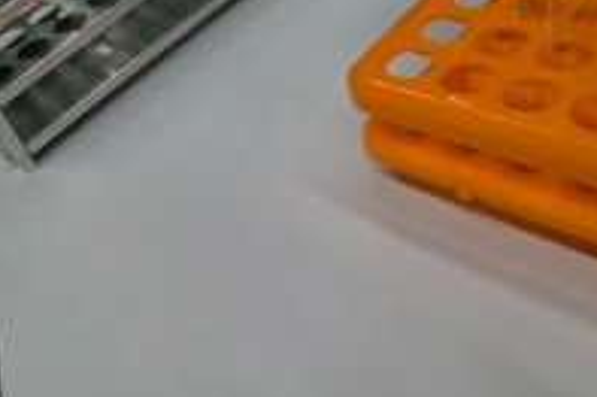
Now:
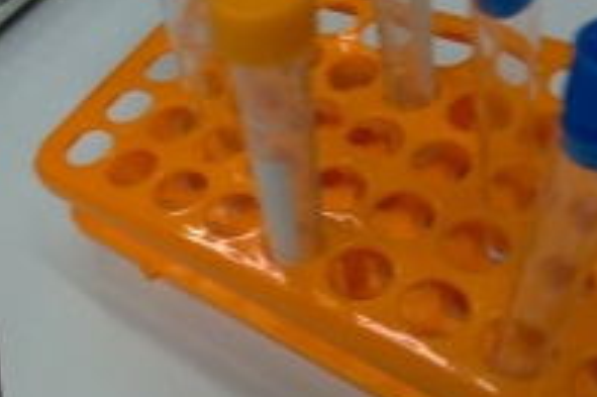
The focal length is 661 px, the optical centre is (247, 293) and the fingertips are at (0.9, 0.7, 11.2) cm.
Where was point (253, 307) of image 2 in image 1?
out of view
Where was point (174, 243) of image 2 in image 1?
[522, 145]
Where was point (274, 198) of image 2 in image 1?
out of view
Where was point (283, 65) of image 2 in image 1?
out of view
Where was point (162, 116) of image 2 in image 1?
[485, 33]
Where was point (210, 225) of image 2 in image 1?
[573, 123]
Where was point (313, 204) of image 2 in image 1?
out of view
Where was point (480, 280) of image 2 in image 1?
out of view
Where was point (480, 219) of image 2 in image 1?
out of view
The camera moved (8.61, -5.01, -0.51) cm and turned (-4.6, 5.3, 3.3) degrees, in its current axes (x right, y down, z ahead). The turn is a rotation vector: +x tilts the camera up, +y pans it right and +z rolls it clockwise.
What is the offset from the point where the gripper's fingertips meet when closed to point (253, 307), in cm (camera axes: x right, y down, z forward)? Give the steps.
Same point in image 1: out of view, so can't triangulate
Depth by eye ≈ 21.0 cm
Right of the camera = (x - centre x) × depth / focal length = (253 - 247) × 21.0 / 661 = 0.2 cm
Down from the camera = (y - centre y) × depth / focal length = (307 - 293) × 21.0 / 661 = 0.4 cm
From the fingertips = (right, down, depth) - fingertips = (0.2, 0.4, 21.0) - (0.9, 0.7, 11.2) = (-0.7, -0.3, 9.8) cm
Between the fingers? no
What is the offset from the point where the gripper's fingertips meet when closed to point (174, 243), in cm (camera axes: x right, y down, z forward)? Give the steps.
Same point in image 1: (522, 145)
Lens distortion: small
Without the rotation = (522, 145) rotated by (4.6, -5.3, -3.3) degrees = (448, 80)
Disparity in x = 448 - 174 = 274 px
Pixels from centre = 448 - 247 = 201 px
Depth = (focal length × move right - pixels from centre × move ahead) / disparity = (661 × 8.61 - 201 × (-0.51)) / 274 = (5691.21 - (-102.51)) / 274 = 5793.72 / 274 = 21.1 cm
Right of the camera = (x - centre x) × depth / focal length = (174 - 247) × 21.1 / 661 = -2.3 cm
Down from the camera = (y - centre y) × depth / focal length = (243 - 293) × 21.1 / 661 = -1.6 cm
From the fingertips = (right, down, depth) - fingertips = (-2.3, -1.6, 21.1) - (0.9, 0.7, 11.2) = (-3.2, -2.3, 9.9) cm
Between the fingers? no
